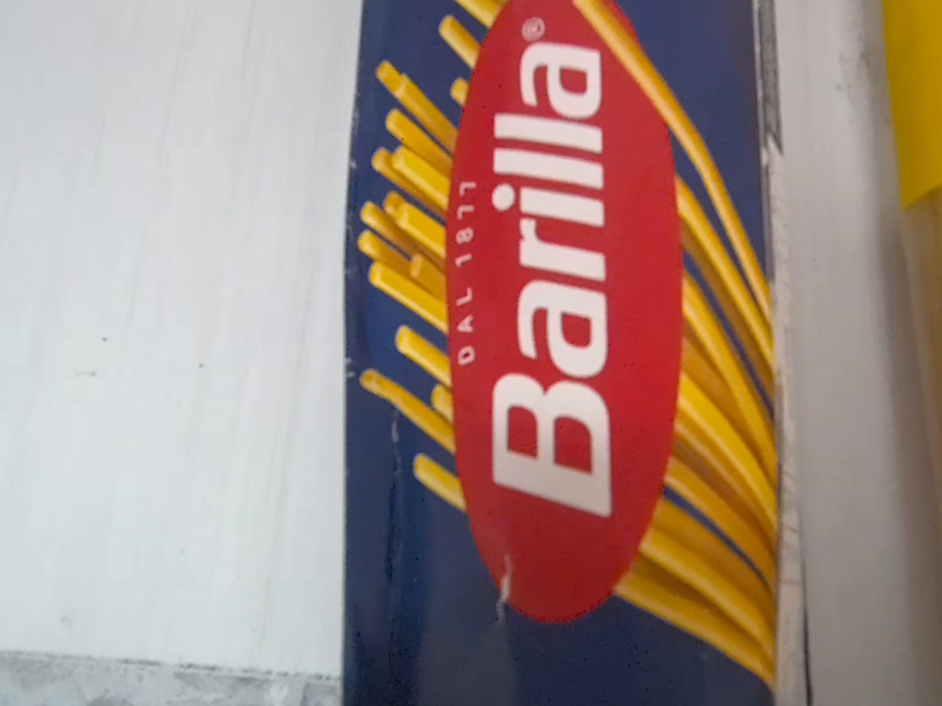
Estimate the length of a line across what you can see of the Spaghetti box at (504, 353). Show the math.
Physical span ≈ 6.0 cm
Opposite edges: (348, 353), (775, 353)
Span in pixels = 775 - 348 = 427 px
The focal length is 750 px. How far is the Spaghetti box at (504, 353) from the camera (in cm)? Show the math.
Depth = focal length × physical span / span in pixels = 750 × 6.0 / 427 = 10.5 cm
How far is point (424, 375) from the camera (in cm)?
10.4
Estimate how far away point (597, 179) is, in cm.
10.2
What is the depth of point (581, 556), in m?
0.090
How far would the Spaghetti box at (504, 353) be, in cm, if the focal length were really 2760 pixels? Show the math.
Depth = focal length × physical span / span in pixels = 2760 × 6.0 / 427 = 38.8 cm
